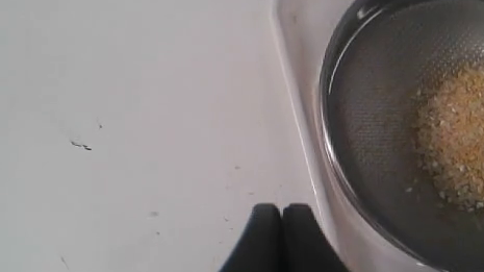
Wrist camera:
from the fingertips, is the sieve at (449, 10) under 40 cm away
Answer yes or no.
Yes.
